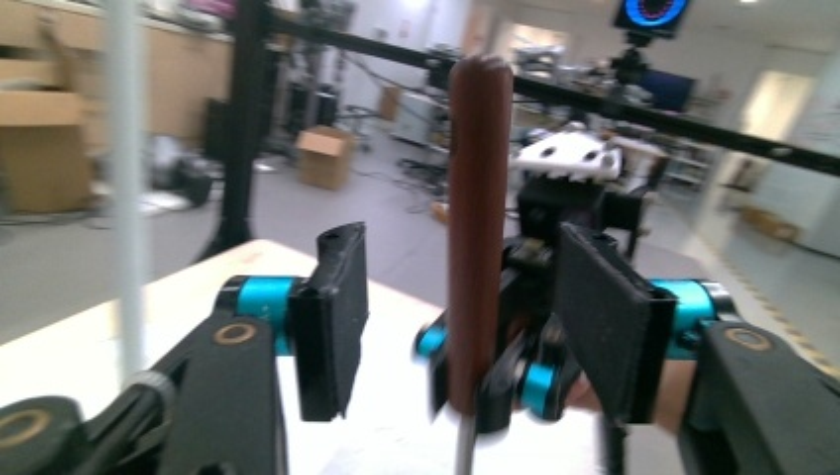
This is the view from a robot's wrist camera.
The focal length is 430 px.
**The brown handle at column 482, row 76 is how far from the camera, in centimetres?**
I'd estimate 9 cm.

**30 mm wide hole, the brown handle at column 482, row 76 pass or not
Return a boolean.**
True

